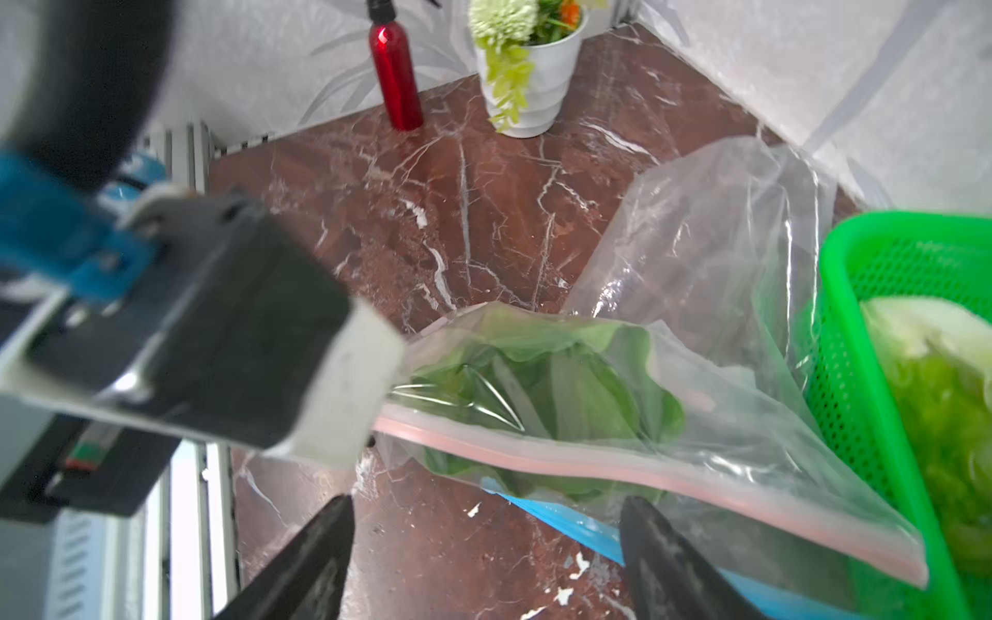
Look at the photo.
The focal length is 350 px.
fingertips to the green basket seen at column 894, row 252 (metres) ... 0.39
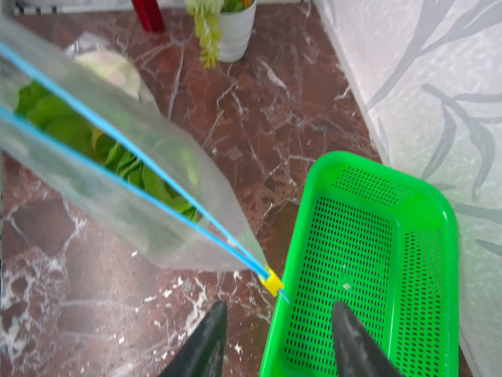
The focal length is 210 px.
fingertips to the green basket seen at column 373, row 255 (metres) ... 0.38
